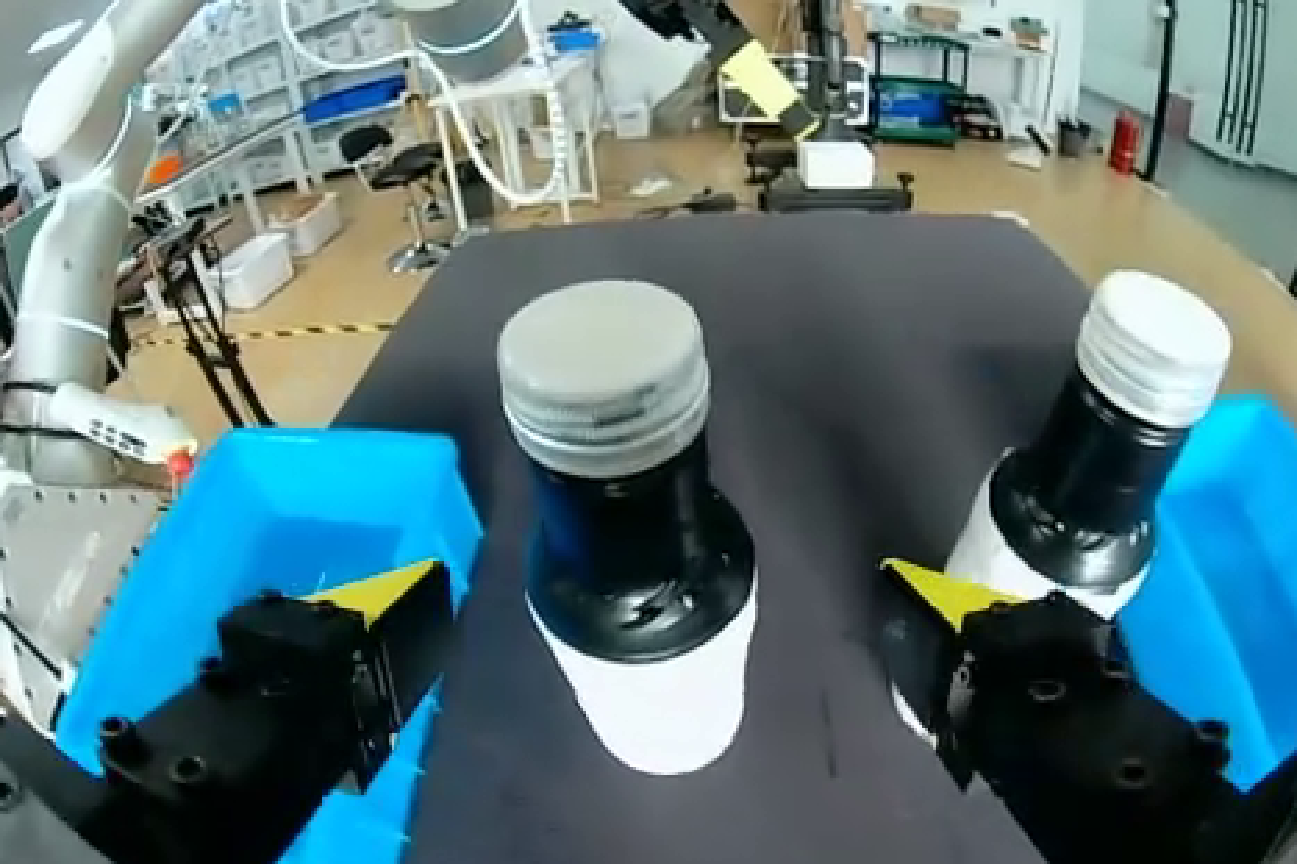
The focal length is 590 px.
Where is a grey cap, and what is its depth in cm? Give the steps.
Pixel: (601, 356)
Endpoints: (501, 379), (706, 379)
Size in the image = 706 - 501 = 205 px
True size ≈ 3.6 cm
Distance = focal length · true size / size in the image = 590 · 3.6 / 205 = 10.4 cm
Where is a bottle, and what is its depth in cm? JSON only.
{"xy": [640, 576], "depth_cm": 12.1}
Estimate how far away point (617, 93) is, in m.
3.865
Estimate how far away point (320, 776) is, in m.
0.049
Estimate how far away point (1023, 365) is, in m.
0.404
